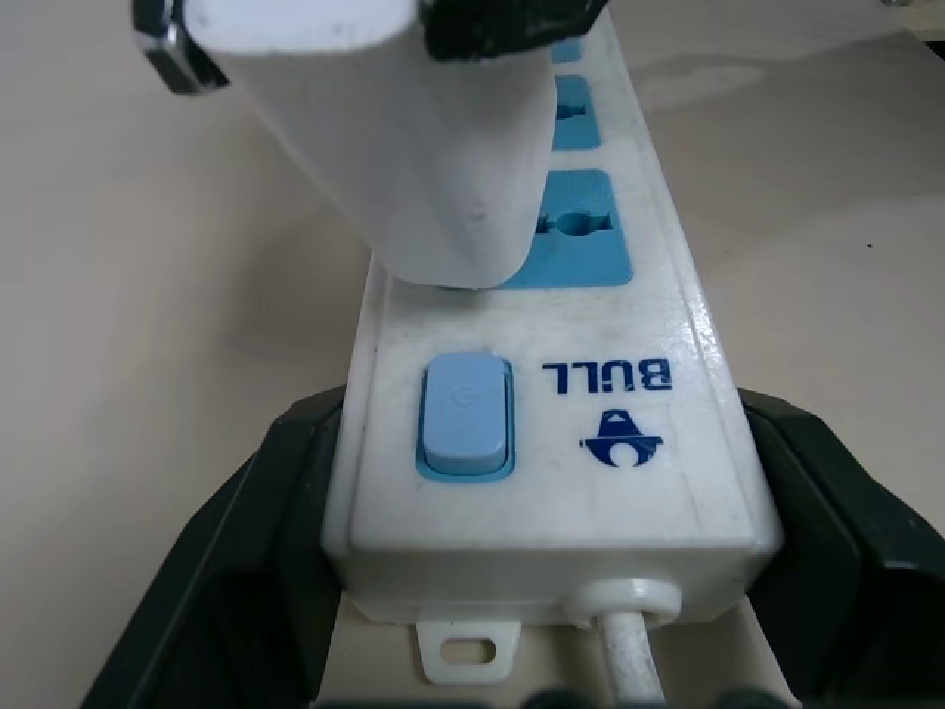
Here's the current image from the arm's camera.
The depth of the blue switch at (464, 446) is seven centimetres.
